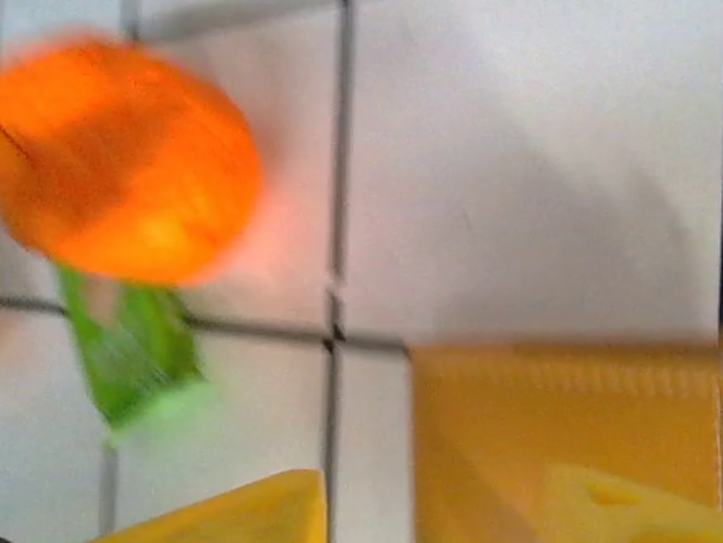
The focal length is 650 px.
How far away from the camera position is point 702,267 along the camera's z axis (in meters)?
0.13

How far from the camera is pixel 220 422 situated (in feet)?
0.68

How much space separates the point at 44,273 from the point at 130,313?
80mm

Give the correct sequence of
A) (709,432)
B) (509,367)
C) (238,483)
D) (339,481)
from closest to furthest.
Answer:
1. (709,432)
2. (509,367)
3. (339,481)
4. (238,483)

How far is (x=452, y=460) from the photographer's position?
141 mm

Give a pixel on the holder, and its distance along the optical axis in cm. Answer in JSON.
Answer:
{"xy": [581, 422], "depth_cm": 12.5}

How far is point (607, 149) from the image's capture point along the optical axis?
13.9cm

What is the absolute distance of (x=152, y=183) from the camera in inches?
6.05

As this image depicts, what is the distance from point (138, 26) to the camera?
0.24m

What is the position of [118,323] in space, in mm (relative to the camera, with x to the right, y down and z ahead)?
(-78, 17, 214)

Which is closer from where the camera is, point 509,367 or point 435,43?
point 509,367

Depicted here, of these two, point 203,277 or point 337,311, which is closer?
point 337,311

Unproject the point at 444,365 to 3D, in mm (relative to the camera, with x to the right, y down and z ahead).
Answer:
(18, 21, 142)

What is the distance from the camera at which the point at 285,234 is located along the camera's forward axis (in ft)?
0.64

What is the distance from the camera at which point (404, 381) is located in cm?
16.9

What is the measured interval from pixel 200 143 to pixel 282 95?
45mm

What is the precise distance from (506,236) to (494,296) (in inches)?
0.58

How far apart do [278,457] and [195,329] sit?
51mm
